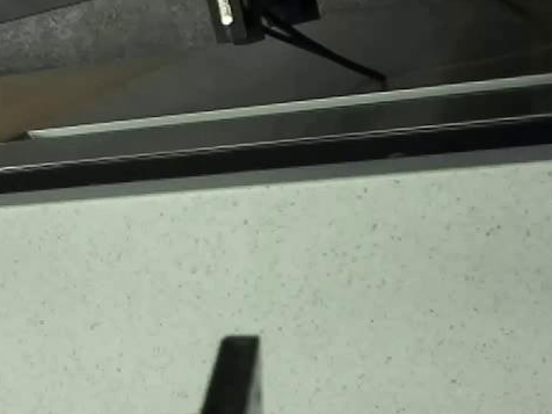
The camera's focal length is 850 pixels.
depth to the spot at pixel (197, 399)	48.4 centimeters
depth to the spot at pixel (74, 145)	55.1 centimeters
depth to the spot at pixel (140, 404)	49.7 centimeters
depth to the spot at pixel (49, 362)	50.6 centimeters
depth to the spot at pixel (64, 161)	50.5 centimeters
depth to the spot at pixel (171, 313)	46.8 centimeters
